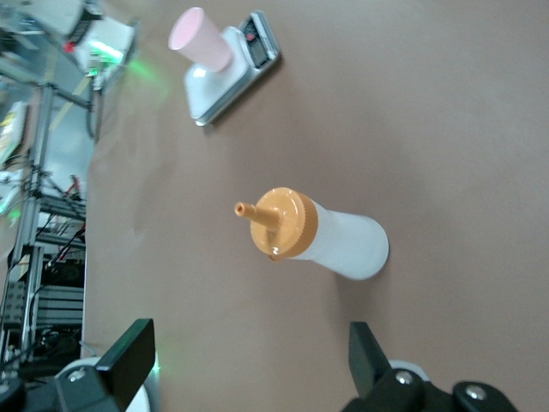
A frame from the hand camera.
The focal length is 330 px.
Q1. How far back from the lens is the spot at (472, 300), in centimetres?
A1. 29.3 centimetres.

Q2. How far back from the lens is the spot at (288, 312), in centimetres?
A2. 41.0 centimetres.

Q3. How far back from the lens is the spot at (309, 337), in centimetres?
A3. 38.3 centimetres.

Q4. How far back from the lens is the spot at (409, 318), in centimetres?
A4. 32.2 centimetres.

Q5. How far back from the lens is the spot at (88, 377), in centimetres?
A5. 10.5 centimetres.

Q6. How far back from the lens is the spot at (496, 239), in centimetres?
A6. 29.5 centimetres.

